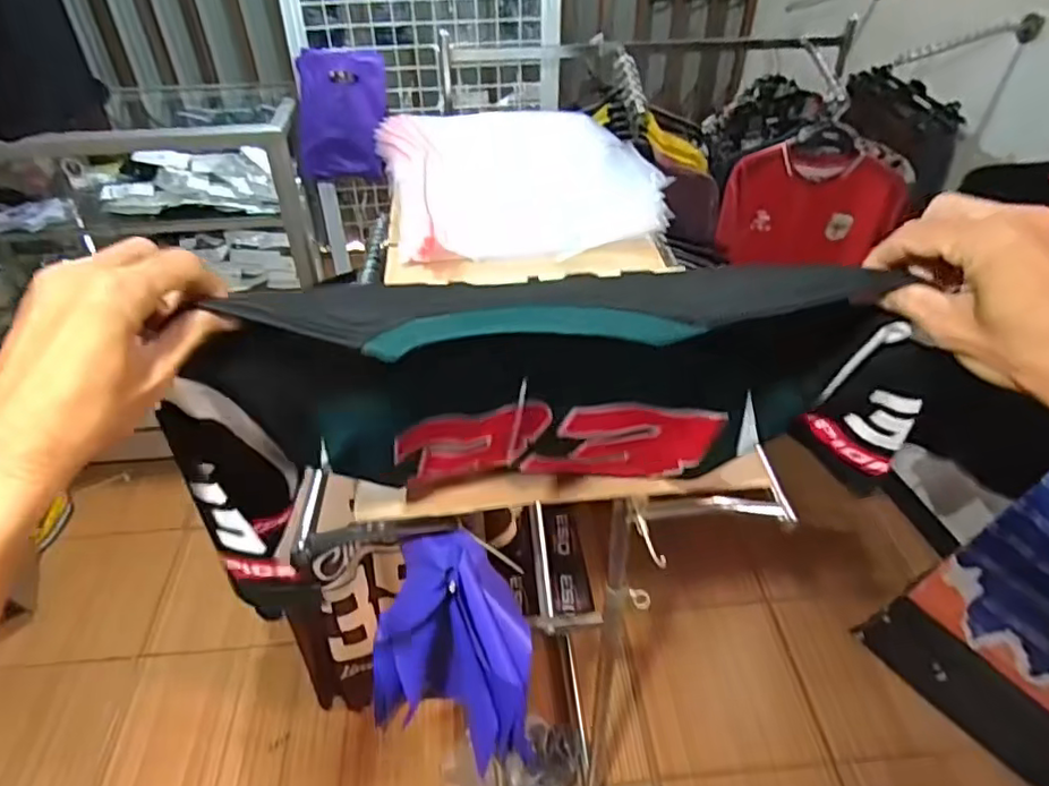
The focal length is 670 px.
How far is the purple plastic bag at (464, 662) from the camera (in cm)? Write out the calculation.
Opposite edges: (484, 548), (477, 772)
Real span ≈ 27.0 cm
Apparent span = √((484 − 477)² + (772 − 548)²) = 224 px
Depth = focal length × real span ÷ apparent span = 670 × 27.0 ÷ 224 = 80.8 cm
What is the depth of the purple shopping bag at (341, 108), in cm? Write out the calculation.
Opposite edges: (340, 48), (343, 178)
Real span ≈ 30.4 cm
Apparent span = √((343 − 340)² + (178 − 48)²) = 130 px
Depth = focal length × real span ÷ apparent span = 670 × 30.4 ÷ 130 = 156.7 cm
